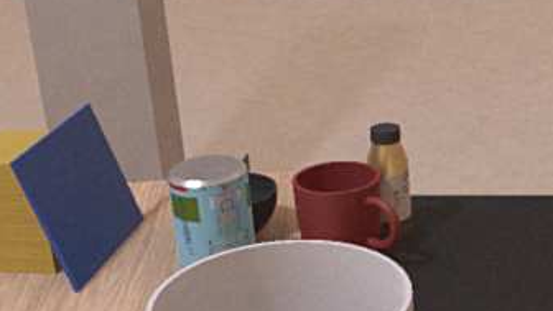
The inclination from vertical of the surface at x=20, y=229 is 0 degrees.
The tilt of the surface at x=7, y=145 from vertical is 90 degrees.
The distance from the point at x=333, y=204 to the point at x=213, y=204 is 11.4 centimetres.
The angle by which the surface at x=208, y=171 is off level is 1 degree.
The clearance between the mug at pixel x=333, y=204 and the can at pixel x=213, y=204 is 4.4 centimetres.
